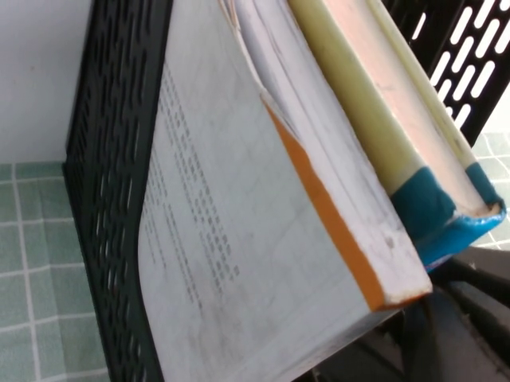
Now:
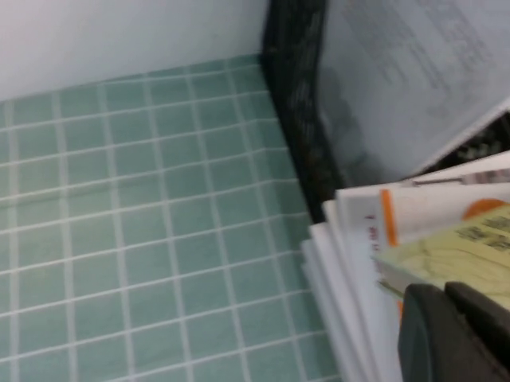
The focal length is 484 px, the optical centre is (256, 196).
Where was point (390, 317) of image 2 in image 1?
out of view
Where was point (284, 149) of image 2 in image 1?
[91, 315]
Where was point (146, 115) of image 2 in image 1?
out of view
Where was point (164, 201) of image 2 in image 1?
out of view
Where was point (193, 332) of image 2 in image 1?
out of view
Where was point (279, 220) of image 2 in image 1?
out of view
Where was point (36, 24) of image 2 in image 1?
out of view
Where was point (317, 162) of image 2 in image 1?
[135, 355]
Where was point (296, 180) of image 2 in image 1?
[103, 364]
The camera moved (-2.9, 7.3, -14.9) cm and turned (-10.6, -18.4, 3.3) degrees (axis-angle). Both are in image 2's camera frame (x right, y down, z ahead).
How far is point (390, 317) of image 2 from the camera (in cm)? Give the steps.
In image 1: out of view, so can't triangulate
Estimated depth: about 36.1 cm
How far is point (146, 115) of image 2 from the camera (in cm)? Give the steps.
In image 1: out of view, so can't triangulate
Estimated depth: about 55.4 cm
